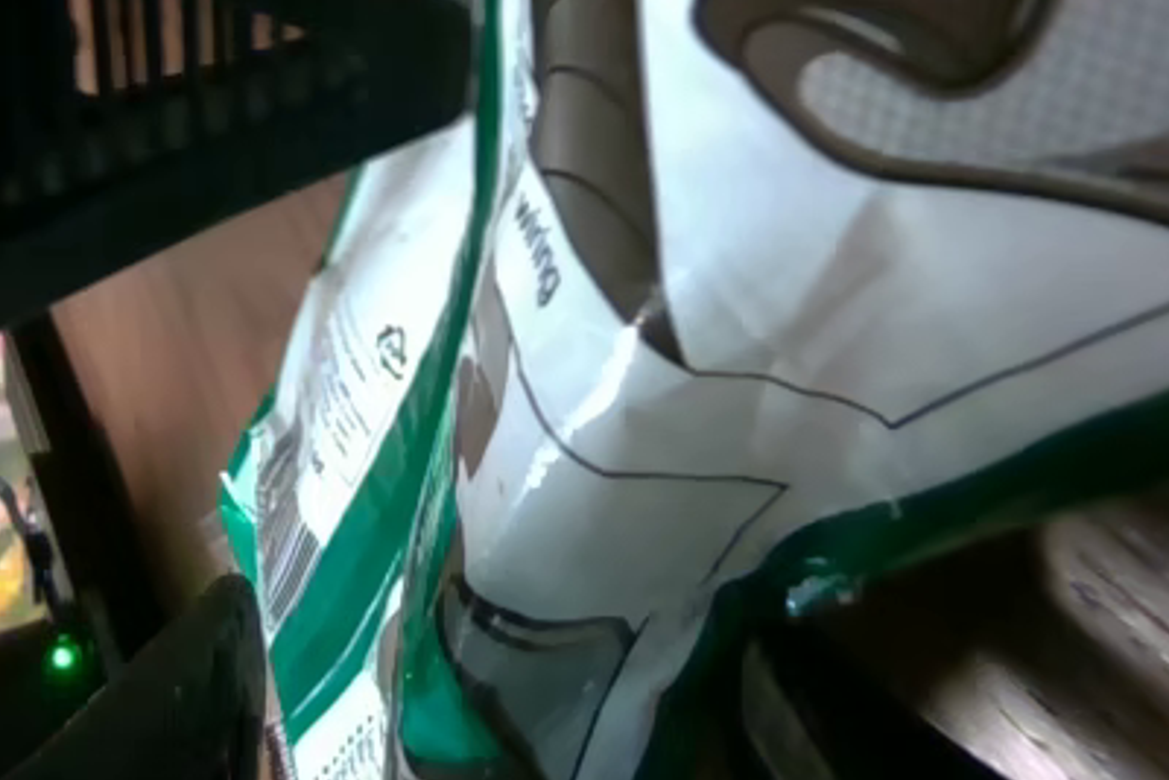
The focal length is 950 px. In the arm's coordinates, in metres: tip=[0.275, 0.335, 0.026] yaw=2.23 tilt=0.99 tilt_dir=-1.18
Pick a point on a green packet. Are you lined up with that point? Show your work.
Green packet: at (881, 246)
Where the gripper would land, going straight down: (451, 645)
Error right in the image ≈ 0.032 m
Error up in the image ≈ 0.043 m
Image right, in the arm's axes = (cos(yaw), sin(yaw)) = (cos(2.23), sin(2.23)) = (-0.612, 0.790)
Image up, in the arm's axes = (-sin(yaw), cos(yaw)) = (-0.790, -0.612)
Move = error right * image right + error up * image up = 0.032 * (-0.612, 0.790) + 0.043 * (-0.790, -0.612) = (-0.054, -0.001) m
Goal = tip + move = (0.275, 0.335) + (-0.054, -0.001) = (0.221, 0.334) m
Length of the move = sqrt((-0.054)^2 + (-0.001)^2) = 0.054 m
Lined up (within 0.02 m)? 0.054 >= 0.02, so no
